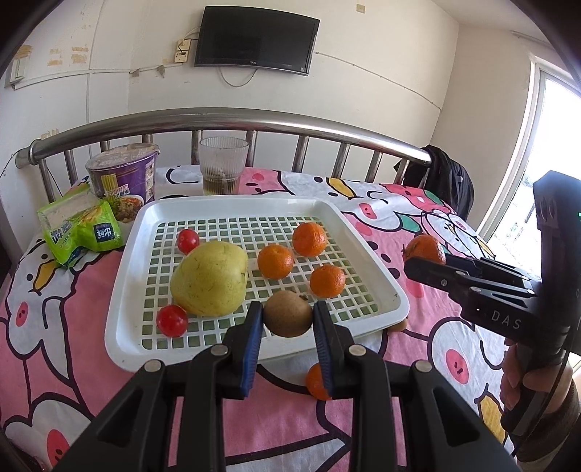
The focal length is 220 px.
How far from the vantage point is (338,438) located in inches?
5.49

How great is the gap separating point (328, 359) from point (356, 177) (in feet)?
6.544

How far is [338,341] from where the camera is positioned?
8.2 cm

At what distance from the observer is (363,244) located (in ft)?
0.996

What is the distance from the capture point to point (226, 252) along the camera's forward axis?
0.180m

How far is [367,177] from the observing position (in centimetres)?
70.0

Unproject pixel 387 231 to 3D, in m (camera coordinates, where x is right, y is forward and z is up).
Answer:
(0.203, 0.422, 0.038)

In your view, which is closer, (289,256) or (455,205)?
(289,256)

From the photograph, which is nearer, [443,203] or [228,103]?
[443,203]

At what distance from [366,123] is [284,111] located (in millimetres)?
685

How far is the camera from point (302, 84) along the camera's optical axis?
49.01 inches

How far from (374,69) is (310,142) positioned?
85.4 cm

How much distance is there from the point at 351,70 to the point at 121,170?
5.631 feet

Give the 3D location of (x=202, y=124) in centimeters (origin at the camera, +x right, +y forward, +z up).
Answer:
(-20.7, 45.3, 30.6)

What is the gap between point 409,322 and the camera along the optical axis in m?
0.254

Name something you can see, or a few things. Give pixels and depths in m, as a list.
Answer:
- white tray (378, 261): 0.280 m
- brown kiwi (288, 313): 0.112 m
- pear (210, 278): 0.164 m

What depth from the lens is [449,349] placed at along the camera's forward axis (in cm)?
22.3

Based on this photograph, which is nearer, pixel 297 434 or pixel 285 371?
pixel 297 434
